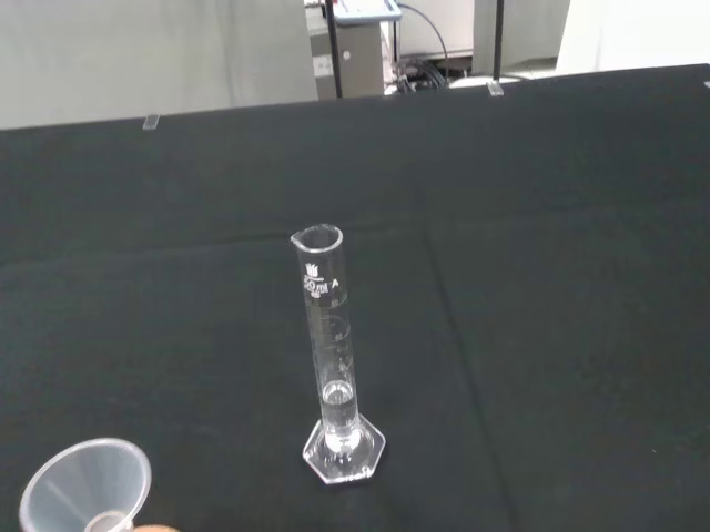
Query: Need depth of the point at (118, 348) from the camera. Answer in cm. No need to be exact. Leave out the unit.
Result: 62
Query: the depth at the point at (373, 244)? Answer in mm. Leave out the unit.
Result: 717
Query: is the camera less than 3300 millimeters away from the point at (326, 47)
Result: yes
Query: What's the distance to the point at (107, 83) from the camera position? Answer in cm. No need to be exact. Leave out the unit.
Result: 179
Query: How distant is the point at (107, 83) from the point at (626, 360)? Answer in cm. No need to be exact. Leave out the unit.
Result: 160
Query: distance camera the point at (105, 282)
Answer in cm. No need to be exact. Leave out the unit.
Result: 69
